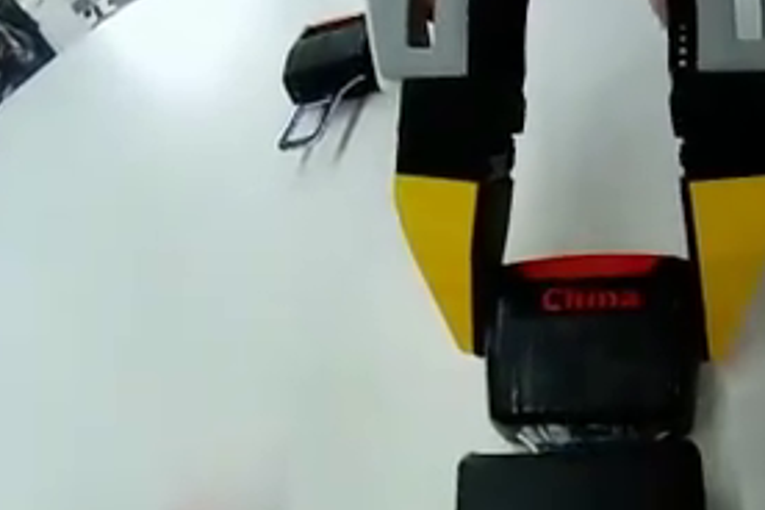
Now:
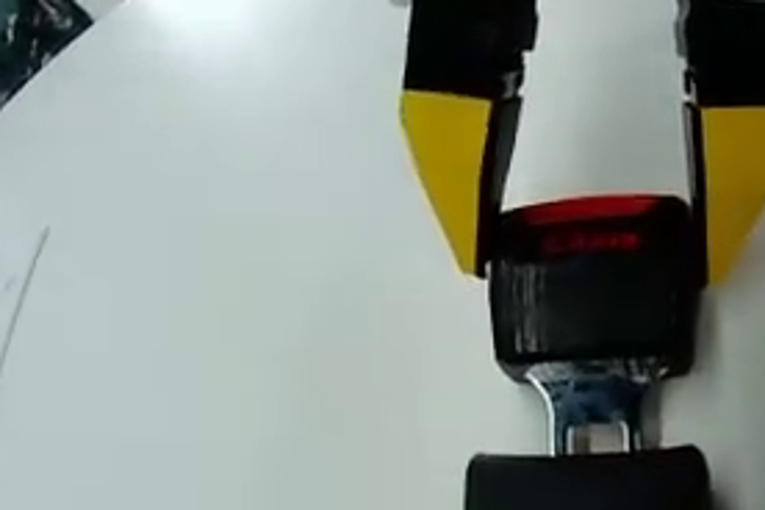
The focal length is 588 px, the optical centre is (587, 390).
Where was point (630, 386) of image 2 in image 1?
moved
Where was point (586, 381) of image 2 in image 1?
moved
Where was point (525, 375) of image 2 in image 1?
moved
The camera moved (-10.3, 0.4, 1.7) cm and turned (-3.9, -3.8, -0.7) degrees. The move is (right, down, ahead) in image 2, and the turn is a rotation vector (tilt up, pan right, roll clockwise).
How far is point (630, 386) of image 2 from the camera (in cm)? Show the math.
Same point in image 1: it moved, so can't triangulate
Depth ≈ 13.6 cm
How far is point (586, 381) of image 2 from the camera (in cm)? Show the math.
Same point in image 1: it moved, so can't triangulate
Depth ≈ 13.6 cm
